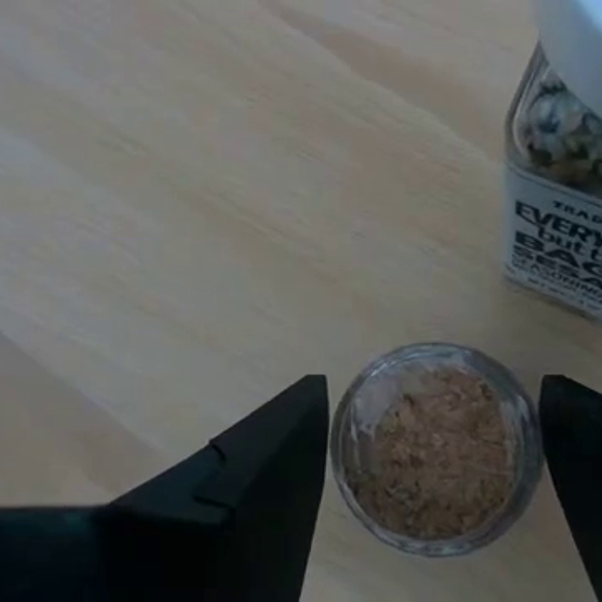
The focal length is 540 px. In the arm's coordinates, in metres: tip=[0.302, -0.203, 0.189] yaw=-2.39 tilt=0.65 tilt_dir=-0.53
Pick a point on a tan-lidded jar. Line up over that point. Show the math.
Tan-lidded jar: at (438, 450)
Where the gripper would land: (433, 394)
Gap right in the image ≈ 0.002 m
Gap up in the image ≈ -0.011 m
Image right, in the arm's axes = (cos(yaw), sin(yaw)) = (cos(-2.39), sin(-2.39)) = (-0.731, -0.683)
Image up, in the arm's axes = (-sin(yaw), cos(yaw)) = (0.683, -0.731)
Move = gap right × image right + gap up × image up = 0.002 × (-0.731, -0.683) + (-0.011) × (0.683, -0.731) = (-0.009, 0.007) m
New position = tip + move = (0.302, -0.203) + (-0.009, 0.007) = (0.293, -0.196) m
Length of the move = √((-0.009)² + 0.007²) = 0.011 m
Lined up to begin with (within 0.02 m)? 0.011 < 0.02, so yes
